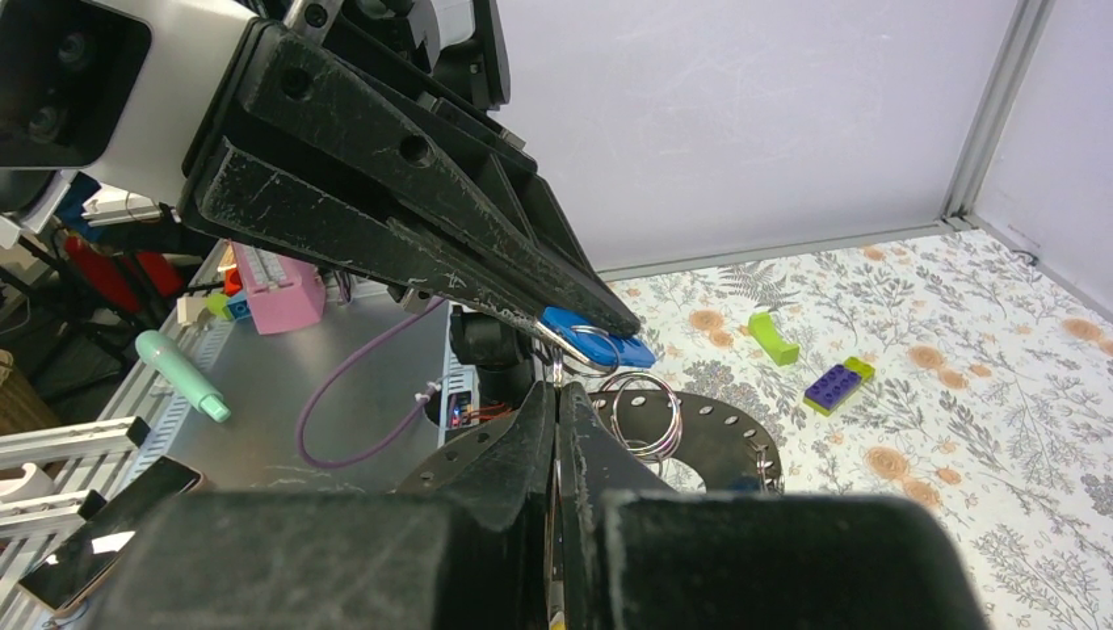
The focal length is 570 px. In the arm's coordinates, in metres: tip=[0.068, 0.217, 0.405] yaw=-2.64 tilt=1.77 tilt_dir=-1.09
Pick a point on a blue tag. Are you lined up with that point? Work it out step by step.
Blue tag: pixel (558, 318)
Spot straight below the gripper: below the picture
Error right in the picture ≈ 0.000 m
Error up in the picture ≈ 0.021 m
Picture right, in the arm's axes = (cos(yaw), sin(yaw)) = (cos(-2.64), sin(-2.64)) = (-0.877, -0.481)
Picture up, in the arm's axes = (-sin(yaw), cos(yaw)) = (0.481, -0.877)
Move = error right · picture right + error up · picture up = 0.000 · (-0.877, -0.481) + 0.021 · (0.481, -0.877) = (0.010, -0.018) m
Goal = tip + move = (0.068, 0.217) + (0.010, -0.018) = (0.078, 0.199) m
Length of the move = √(0.010² + (-0.018)²) = 0.021 m
Lined up (within 0.02 m)? 0.021 ≥ 0.02, so no
